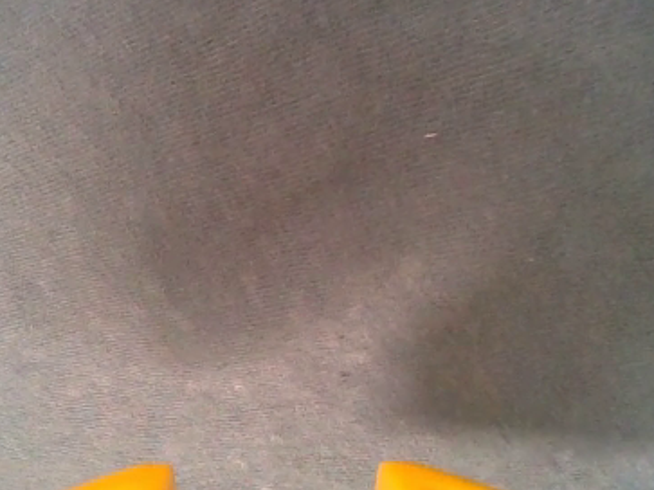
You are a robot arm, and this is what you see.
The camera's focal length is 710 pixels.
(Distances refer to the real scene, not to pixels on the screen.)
Operator: Next, the distance between the point at (253, 307) and the point at (49, 136).
Robot: The estimated distance from the point at (49, 136) to the point at (253, 307) is 3.6 centimeters.
Operator: What's the camera depth reading for the point at (307, 76)?
Robot: The distance between the lens and the point at (307, 76) is 8.0 centimeters.
Operator: How far does the point at (49, 136) lie from the point of view of this shot?
Robot: The estimated depth of the point at (49, 136) from the camera is 9.1 centimeters.
Operator: What is the distance between the camera and the point at (81, 56)?
Robot: In this image, the depth of the point at (81, 56) is roughly 8.5 centimeters.
Operator: Find the distance between the point at (51, 146) and the point at (516, 202).
Robot: Straight-line distance, the point at (51, 146) to the point at (516, 202): 6.0 centimeters.
Operator: Estimate the distance from the camera to the point at (191, 197).
Robot: In this image, the depth of the point at (191, 197) is roughly 9.2 centimeters.
Operator: What is the distance between the point at (191, 197) and the point at (81, 56), measured point to point?
Robot: Measured in 3D, the distance from the point at (191, 197) to the point at (81, 56) is 2.2 centimeters.
Operator: What's the distance from my viewpoint to the point at (253, 307)?
Robot: From where the picture was taken, the point at (253, 307) is about 9.9 centimeters away.
